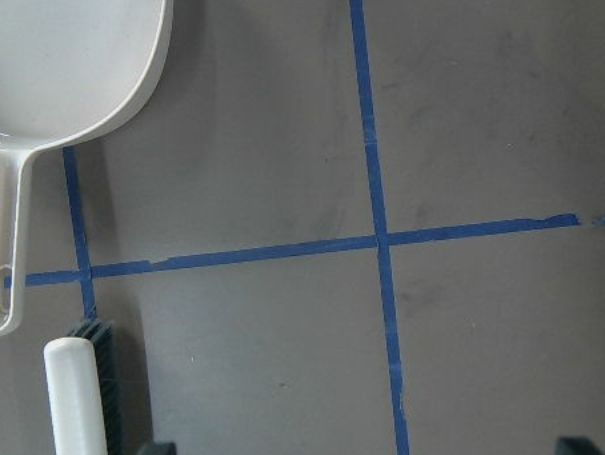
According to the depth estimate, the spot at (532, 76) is 47 centimeters from the camera.
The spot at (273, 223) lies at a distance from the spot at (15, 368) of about 25 centimeters.
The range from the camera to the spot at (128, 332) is 51 centimeters.
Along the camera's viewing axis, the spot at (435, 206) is 48 centimeters out.
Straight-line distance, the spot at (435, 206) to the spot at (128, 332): 27 centimeters.
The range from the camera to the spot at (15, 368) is 52 centimeters.
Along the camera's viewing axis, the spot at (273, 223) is 50 centimeters out.
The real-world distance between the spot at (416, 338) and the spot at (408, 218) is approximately 10 centimeters.
